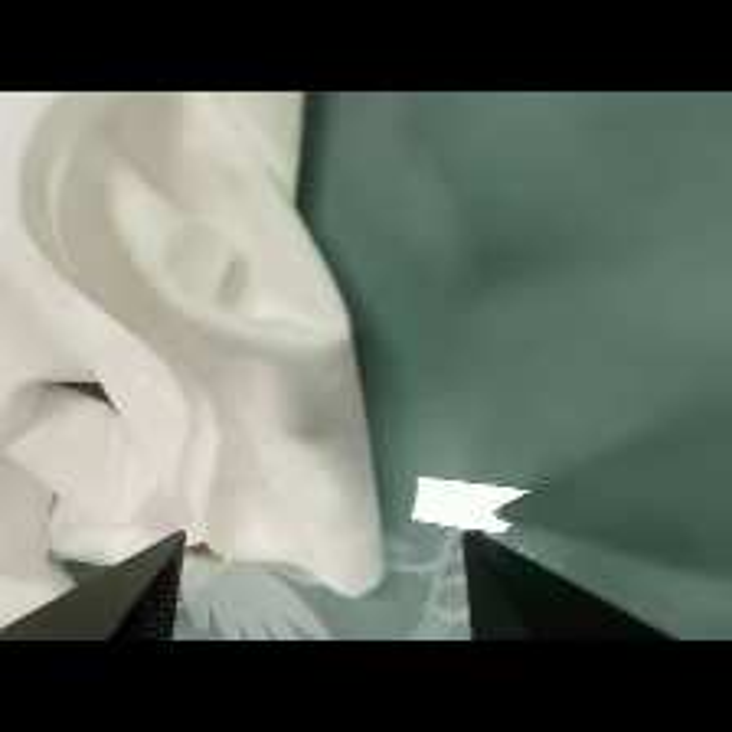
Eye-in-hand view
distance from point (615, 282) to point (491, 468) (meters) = 0.055
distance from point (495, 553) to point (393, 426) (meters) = 0.039
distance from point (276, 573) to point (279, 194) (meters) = 0.138
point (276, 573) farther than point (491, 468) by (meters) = 0.085
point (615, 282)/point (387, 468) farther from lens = point (387, 468)
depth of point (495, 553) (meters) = 0.177
